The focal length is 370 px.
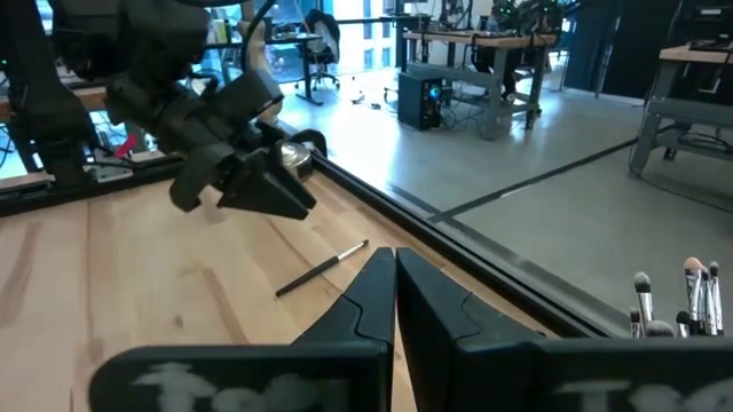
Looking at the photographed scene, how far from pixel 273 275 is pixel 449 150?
283.7cm

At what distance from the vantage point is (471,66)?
3.471 meters

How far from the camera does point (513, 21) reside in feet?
10.324

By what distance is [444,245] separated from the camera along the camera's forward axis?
428 millimetres

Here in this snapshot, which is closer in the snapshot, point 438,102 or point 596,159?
point 596,159

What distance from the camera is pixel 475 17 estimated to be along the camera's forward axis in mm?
3344

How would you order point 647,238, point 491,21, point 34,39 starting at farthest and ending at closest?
point 491,21 → point 647,238 → point 34,39

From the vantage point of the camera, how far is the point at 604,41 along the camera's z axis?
4027mm

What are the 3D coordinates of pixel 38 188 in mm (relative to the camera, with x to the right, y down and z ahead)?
(-511, -22, 577)

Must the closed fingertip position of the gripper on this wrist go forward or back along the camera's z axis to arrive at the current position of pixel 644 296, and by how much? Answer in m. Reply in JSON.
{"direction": "forward", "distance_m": 0.094}

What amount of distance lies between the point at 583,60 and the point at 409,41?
2.069 metres

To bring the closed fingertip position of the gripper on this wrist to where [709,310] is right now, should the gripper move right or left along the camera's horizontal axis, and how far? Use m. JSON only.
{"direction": "right", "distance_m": 0.190}

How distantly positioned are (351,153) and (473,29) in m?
1.666

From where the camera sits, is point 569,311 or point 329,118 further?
point 329,118

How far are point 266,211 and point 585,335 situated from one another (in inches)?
11.53

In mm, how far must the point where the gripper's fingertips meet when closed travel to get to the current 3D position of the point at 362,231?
373

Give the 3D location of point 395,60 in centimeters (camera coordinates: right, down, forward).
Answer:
(41.0, -187.7, 491.0)

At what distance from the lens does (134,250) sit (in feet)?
1.496

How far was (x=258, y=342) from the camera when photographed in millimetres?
325

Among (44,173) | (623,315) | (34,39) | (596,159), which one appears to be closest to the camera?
(34,39)

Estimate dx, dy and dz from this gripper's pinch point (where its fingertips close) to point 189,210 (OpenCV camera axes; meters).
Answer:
(-0.144, -0.013, 0.174)

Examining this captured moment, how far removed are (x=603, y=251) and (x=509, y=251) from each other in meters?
0.453

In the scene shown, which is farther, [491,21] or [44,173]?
[491,21]

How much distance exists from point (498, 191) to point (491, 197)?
110mm

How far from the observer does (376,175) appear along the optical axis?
269.2 cm

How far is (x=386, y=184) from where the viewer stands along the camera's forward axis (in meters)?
2.553

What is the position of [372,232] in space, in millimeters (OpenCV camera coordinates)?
(10, 39, 480)
